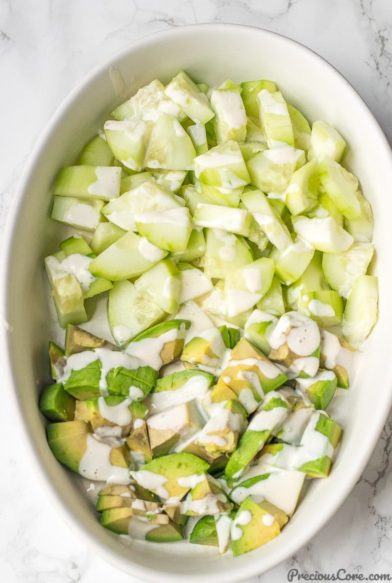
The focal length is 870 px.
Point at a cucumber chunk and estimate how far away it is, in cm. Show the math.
Pixel: (361, 310)
Opposite edges: (352, 343), (370, 275)
Size in the image = sqrt((370 - 352)^2 + (343 - 275)^2) = 70 px
Real size: about 3.5 cm
Depth = focal length * real size / size in the image = 870 * 3.5 / 70 = 43.5 cm
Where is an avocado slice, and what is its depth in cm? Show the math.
Pixel: (257, 432)
Opposite edges: (229, 477), (281, 395)
Size in the image = sqrt((281 - 229)^2 + (477 - 395)^2) = 97 px
Real size: about 4.6 cm
Depth = focal length * real size / size in the image = 870 * 4.6 / 97 = 41.3 cm
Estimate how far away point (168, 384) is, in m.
0.43
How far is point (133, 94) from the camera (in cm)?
45.7
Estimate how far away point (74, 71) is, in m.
0.48
